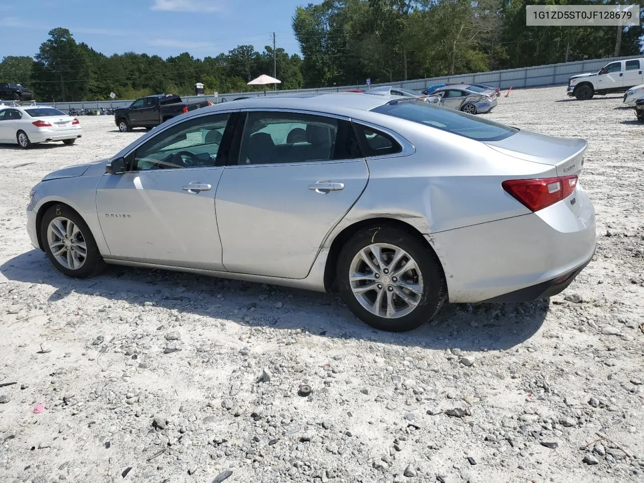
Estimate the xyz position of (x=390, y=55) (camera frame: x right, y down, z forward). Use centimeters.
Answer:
(909, -2460, 6944)

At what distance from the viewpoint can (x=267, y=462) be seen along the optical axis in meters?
2.57

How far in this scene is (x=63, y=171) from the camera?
5.15 meters

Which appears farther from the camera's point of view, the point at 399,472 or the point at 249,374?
the point at 249,374

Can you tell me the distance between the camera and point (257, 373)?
3.36 metres

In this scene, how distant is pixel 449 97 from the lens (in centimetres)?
2534

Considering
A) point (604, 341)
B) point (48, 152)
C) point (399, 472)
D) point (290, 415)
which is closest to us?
point (399, 472)

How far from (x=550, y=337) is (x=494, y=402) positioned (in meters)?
0.92

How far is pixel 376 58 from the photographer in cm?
6919

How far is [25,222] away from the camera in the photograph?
25.7ft

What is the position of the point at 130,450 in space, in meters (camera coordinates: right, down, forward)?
(-0.99, 1.08, 2.71)

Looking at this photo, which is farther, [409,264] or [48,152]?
[48,152]

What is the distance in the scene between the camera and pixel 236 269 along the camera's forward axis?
4.18m

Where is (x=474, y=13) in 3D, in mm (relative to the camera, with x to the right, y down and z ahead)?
(17918, -26862, 61781)

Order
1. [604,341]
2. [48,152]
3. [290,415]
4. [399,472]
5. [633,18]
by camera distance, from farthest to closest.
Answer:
1. [633,18]
2. [48,152]
3. [604,341]
4. [290,415]
5. [399,472]

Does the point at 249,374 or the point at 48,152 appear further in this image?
the point at 48,152

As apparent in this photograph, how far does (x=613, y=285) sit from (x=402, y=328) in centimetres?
195

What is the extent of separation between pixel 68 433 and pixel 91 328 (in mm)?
1350

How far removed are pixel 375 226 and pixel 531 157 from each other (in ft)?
3.57

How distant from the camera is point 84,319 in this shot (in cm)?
426

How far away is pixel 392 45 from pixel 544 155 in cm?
7092

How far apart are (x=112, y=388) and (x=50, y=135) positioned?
58.5 ft

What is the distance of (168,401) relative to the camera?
310 centimetres
